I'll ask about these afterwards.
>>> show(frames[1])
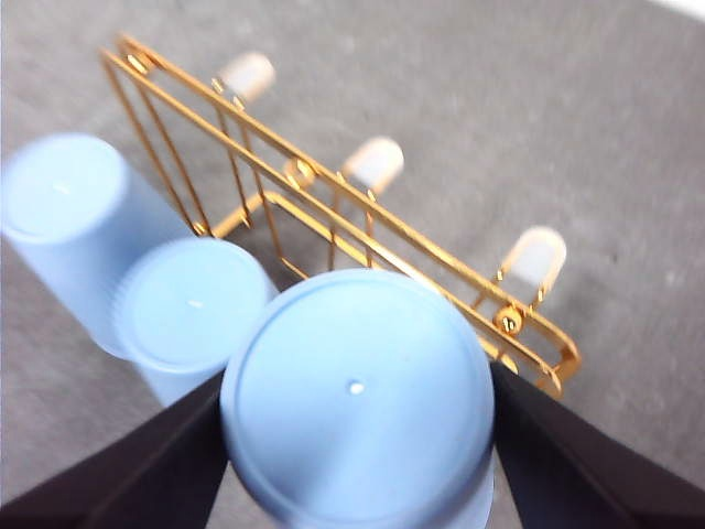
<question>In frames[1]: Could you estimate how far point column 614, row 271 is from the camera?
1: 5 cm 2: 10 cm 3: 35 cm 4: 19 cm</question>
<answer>3</answer>
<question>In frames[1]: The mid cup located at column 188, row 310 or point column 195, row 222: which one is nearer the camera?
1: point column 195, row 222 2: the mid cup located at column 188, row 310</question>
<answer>2</answer>
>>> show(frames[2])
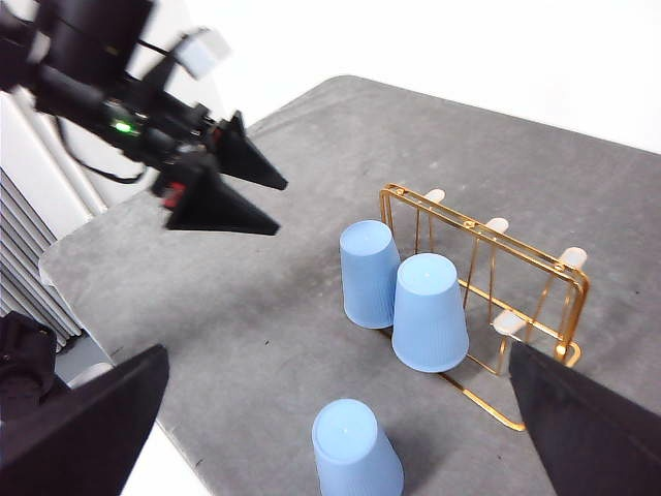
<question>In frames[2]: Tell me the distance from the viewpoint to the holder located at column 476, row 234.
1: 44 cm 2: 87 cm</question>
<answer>1</answer>
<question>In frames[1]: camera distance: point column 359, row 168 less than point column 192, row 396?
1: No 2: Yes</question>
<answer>1</answer>
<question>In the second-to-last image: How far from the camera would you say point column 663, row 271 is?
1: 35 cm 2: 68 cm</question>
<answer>1</answer>
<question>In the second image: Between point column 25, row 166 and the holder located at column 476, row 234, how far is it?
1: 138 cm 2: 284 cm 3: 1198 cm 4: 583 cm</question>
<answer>1</answer>
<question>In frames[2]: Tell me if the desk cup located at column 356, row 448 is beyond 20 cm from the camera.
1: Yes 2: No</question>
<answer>1</answer>
